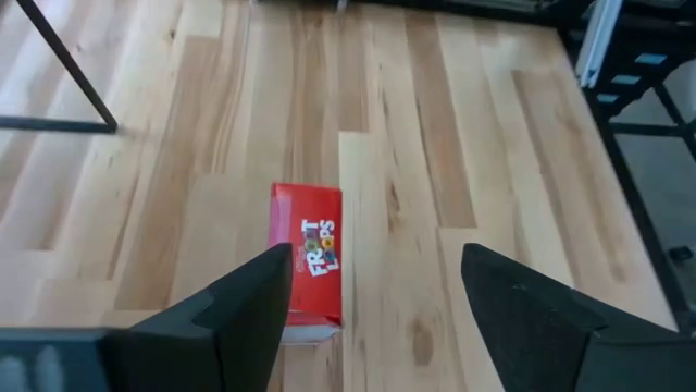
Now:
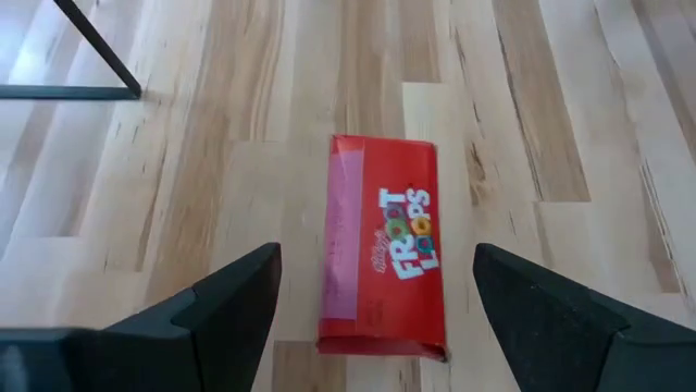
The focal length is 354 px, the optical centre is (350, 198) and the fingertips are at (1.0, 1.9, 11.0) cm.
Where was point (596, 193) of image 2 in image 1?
[481, 222]
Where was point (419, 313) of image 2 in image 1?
[324, 297]
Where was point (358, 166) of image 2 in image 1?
[288, 205]
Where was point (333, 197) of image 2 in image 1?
[272, 225]
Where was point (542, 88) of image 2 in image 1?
[446, 141]
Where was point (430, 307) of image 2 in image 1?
[331, 294]
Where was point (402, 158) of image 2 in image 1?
[319, 200]
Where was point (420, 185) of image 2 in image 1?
[329, 217]
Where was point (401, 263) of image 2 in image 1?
[313, 266]
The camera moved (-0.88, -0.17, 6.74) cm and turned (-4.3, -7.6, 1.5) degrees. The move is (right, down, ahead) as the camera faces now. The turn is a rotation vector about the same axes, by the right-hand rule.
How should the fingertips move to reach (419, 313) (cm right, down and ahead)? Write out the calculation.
Same point in image 1: (324, 297)
Lens distortion: small
With the camera's turn undone = (324, 297) rotated by (4.3, 7.6, -1.5) degrees = (373, 269)
Disparity in x = 373 - 419 = -46 px
Pixels from centre = 373 - 350 = 23 px
Depth = (focal length * move right - pixels from centre * move ahead) / disparity = (354 * (-0.88) - 23 * 6.74) / (-46) = (-311.52 - 155.02) / (-46) = -466.54 / (-46) = 10.1 cm
Right of the camera = (x - centre x) * depth / focal length = (419 - 350) * 10.1 / 354 = 2.0 cm
Down from the camera = (y - centre y) * depth / focal length = (313 - 198) * 10.1 / 354 = 3.3 cm
From the fingertips = (right, down, depth) - fingertips = (2.0, 3.3, 10.1) - (1.0, 1.9, 11.0) = (1.0, 1.4, -0.9) cm
Between the fingers? maybe
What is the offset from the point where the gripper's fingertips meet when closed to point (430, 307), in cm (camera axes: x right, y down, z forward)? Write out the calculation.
Same point in image 1: (331, 294)
Lens distortion: small
With the camera's turn undone = (331, 294) rotated by (4.3, 7.6, -1.5) degrees = (380, 266)
Disparity in x = 380 - 430 = -50 px
Pixels from centre = 380 - 350 = 30 px
Depth = (focal length * move right - pixels from centre * move ahead) / disparity = (354 * (-0.88) - 30 * 6.74) / (-50) = (-311.52 - 202.2) / (-50) = -513.72 / (-50) = 10.3 cm
Right of the camera = (x - centre x) * depth / focal length = (430 - 350) * 10.3 / 354 = 2.3 cm
Down from the camera = (y - centre y) * depth / focal length = (307 - 198) * 10.3 / 354 = 3.2 cm
From the fingertips = (right, down, depth) - fingertips = (2.3, 3.2, 10.3) - (1.0, 1.9, 11.0) = (1.3, 1.3, -0.7) cm
Between the fingers? yes
